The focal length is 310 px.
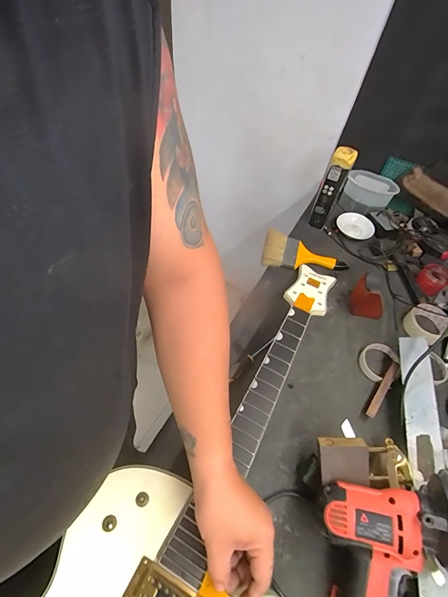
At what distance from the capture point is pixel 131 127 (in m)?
0.205

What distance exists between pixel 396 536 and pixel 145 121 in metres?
0.543

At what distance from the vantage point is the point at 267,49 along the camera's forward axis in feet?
2.892

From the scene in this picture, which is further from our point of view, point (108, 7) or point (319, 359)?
point (319, 359)

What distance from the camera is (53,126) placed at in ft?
0.531

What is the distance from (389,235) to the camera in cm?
88.1

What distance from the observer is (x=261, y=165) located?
1.081 meters

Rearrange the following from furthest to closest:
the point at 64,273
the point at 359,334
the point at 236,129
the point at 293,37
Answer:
the point at 236,129 → the point at 293,37 → the point at 359,334 → the point at 64,273

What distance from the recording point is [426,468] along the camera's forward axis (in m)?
0.504

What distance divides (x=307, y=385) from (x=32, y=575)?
21.64 inches

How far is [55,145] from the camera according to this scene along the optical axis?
165mm

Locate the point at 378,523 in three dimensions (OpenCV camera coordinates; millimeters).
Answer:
(203, 296, 413)

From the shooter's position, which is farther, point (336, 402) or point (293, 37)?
point (293, 37)

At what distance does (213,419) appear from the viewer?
367mm

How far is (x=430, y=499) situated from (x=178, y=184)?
0.507 metres

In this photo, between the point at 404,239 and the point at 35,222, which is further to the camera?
the point at 404,239

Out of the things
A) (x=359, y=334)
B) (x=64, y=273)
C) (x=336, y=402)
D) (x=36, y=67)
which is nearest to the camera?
(x=36, y=67)

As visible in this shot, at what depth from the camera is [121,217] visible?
22.1 cm

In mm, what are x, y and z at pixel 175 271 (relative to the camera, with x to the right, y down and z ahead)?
(-52, -29, 339)

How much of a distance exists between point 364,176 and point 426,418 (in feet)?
2.219

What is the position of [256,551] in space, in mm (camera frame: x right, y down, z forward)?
(36, 274, 340)

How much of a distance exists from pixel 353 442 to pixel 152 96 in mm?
506

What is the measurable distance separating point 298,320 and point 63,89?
53.5 centimetres
